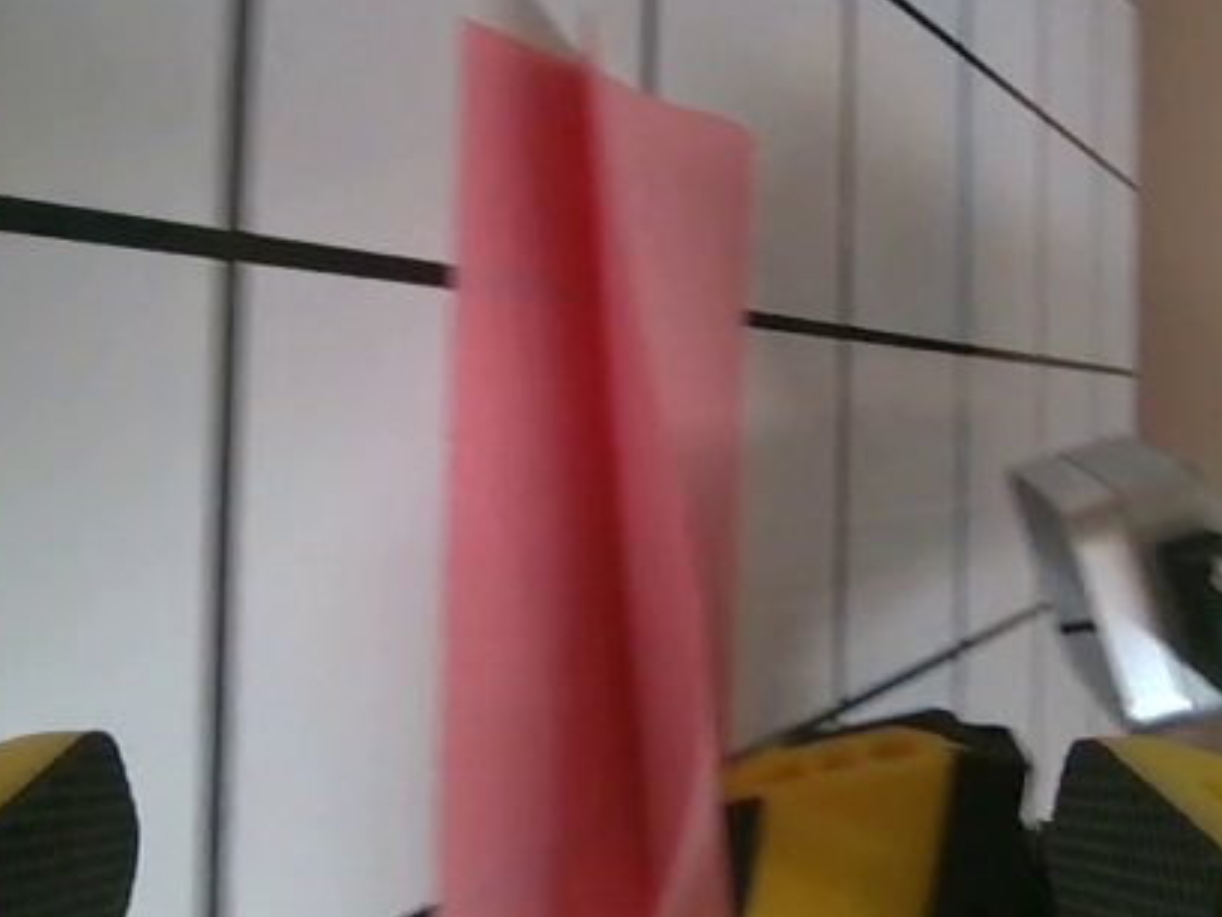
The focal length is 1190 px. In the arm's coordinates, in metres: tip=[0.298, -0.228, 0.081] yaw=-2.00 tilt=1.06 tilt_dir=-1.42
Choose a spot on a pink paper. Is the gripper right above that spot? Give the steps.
Pink paper: pixel (603, 199)
Going straight down, the gripper lands at: (63, 672)
Offset right in the picture ~ 0.103 m
Offset up in the picture ~ 0.068 m
Picture right, in the arm's axes = (cos(yaw), sin(yaw)) = (cos(-2.00), sin(-2.00)) = (-0.416, -0.909)
Picture up, in the arm's axes = (-sin(yaw), cos(yaw)) = (0.909, -0.416)
Move = offset right * picture right + offset up * picture up = 0.103 * (-0.416, -0.909) + 0.068 * (0.909, -0.416) = (0.019, -0.122) m
Target = tip + move = (0.298, -0.228) + (0.019, -0.122) = (0.317, -0.350) m
Distance to move = sqrt(0.019**2 + (-0.122)**2) = 0.123 m
Lined up (within 0.02 m)? 0.123 >= 0.02, so no
